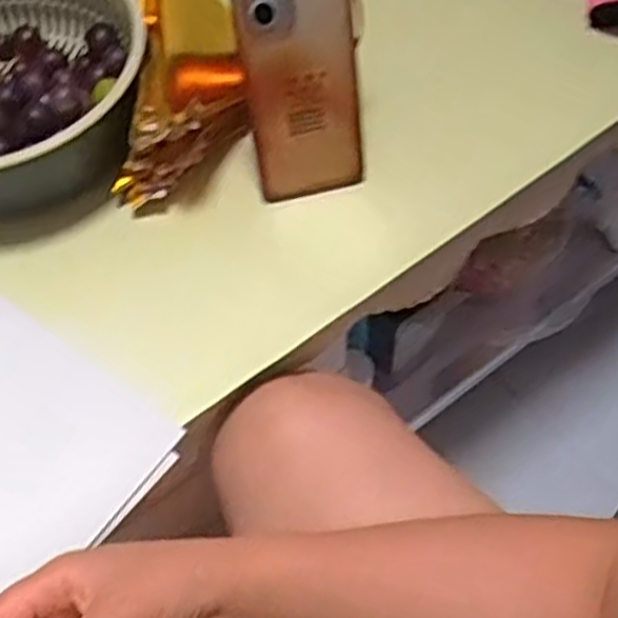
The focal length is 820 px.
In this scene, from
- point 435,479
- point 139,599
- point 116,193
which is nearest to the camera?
point 139,599

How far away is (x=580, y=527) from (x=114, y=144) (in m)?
0.39

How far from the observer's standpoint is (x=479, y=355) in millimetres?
958

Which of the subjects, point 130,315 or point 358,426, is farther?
point 130,315

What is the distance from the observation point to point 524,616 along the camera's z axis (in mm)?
385

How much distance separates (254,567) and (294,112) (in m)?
0.30

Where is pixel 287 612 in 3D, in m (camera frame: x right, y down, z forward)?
(-0.011, 0.153, 0.404)

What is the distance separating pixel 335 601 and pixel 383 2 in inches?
23.72

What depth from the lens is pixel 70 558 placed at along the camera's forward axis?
0.40 metres

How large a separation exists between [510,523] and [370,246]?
274 millimetres

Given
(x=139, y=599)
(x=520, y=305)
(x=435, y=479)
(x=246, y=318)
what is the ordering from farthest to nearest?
(x=520, y=305)
(x=246, y=318)
(x=435, y=479)
(x=139, y=599)

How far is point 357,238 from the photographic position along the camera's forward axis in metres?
0.63

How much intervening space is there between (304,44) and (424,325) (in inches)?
15.19

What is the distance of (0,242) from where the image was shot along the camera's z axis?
1.904 ft

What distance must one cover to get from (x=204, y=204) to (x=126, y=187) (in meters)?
0.06

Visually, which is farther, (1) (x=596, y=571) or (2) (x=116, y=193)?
(2) (x=116, y=193)

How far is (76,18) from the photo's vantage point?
2.159ft

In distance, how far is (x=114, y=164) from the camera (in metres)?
0.58

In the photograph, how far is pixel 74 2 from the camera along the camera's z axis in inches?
25.56

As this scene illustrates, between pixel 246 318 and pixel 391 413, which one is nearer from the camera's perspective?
pixel 391 413

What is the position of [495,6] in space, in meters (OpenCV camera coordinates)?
(0.161, -0.261, 0.740)

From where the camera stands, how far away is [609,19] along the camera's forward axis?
2.147 ft

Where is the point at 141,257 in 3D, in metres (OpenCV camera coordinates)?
(-0.123, -0.037, 0.600)
